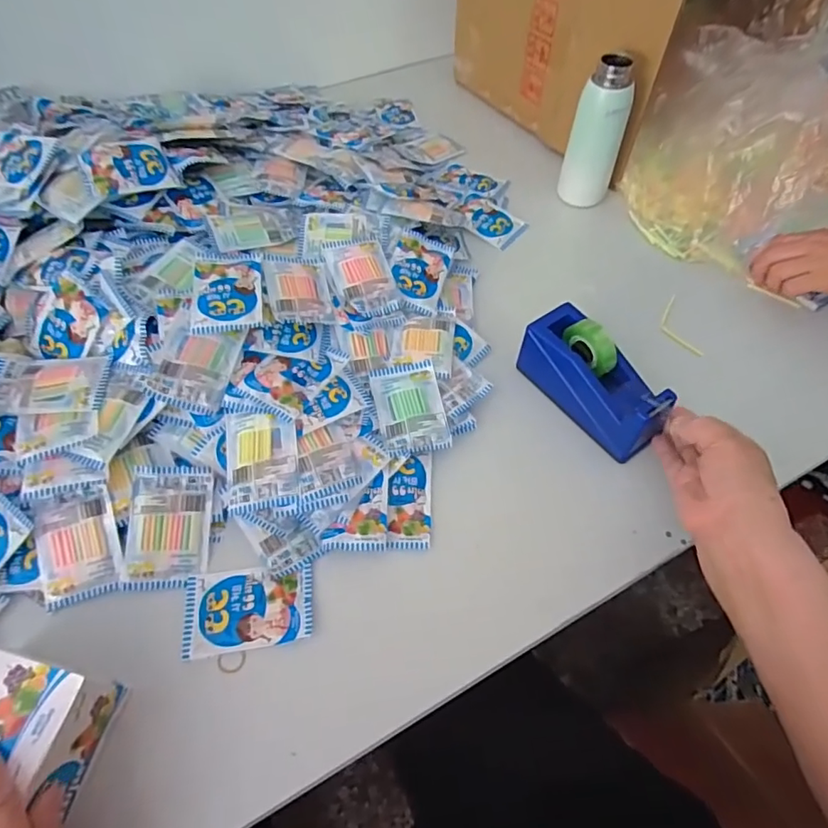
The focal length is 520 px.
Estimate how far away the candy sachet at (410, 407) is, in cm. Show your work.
Edges: (398, 364), (417, 452)
True size ≈ 8.8 cm
Size in pixels = √((417 − 398)² + (452 − 364)²) = 90 px
Depth = focal length × true size / size in pixels = 520 × 8.8 / 90 = 50.8 cm
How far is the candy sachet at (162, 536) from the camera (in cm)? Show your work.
Edges: (174, 466), (163, 588)
True size ≈ 10.5 cm
Size in pixels = √((174 − 163)² + (588 − 466)²) = 122 px
Depth = focal length × true size / size in pixels = 520 × 10.5 / 122 = 44.8 cm
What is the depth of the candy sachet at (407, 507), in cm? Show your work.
Edges: (412, 454), (412, 549)
True size ≈ 8.6 cm
Size in pixels = 549 − 454 = 95 px
Depth = focal length × true size / size in pixels = 520 × 8.6 / 95 = 47.1 cm
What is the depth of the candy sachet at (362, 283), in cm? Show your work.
Edges: (347, 243), (375, 316)
True size ≈ 8.5 cm
Size in pixels = √((375 − 347)² + (316 − 243)²) = 78 px
Depth = focal length × true size / size in pixels = 520 × 8.5 / 78 = 56.7 cm
